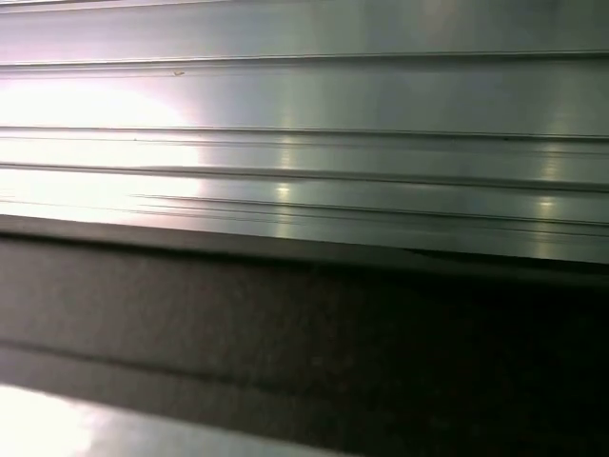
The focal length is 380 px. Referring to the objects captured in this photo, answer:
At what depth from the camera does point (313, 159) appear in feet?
0.66

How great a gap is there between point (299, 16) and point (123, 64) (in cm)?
10.8

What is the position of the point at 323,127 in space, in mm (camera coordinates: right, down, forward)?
(11, -56, 196)

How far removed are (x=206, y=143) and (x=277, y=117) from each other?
45 millimetres

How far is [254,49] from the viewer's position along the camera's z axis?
7.93 inches

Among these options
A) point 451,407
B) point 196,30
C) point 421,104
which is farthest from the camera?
point 196,30

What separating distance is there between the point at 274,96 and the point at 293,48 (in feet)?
0.09

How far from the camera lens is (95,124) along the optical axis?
0.23 metres

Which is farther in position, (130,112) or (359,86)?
(130,112)

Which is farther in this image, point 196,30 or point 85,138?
point 85,138

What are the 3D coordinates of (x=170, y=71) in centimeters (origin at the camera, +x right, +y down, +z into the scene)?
(-7.5, -9.3, 21.3)

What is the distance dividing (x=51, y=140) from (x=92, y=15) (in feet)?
0.26

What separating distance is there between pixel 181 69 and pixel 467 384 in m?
0.21

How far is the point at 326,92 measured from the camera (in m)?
0.19

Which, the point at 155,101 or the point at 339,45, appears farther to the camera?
the point at 155,101

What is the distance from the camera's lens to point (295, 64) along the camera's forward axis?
0.647 feet

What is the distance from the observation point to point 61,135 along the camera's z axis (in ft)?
0.77

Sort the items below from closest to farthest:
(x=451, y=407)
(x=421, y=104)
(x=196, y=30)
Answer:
(x=451, y=407) → (x=421, y=104) → (x=196, y=30)

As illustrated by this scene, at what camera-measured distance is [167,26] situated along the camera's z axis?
0.21m

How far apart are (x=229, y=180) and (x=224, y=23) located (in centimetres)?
8.6

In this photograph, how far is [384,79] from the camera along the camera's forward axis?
187 mm

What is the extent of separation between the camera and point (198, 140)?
21.4 cm

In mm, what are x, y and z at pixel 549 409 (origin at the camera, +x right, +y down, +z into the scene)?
(82, 58, 124)
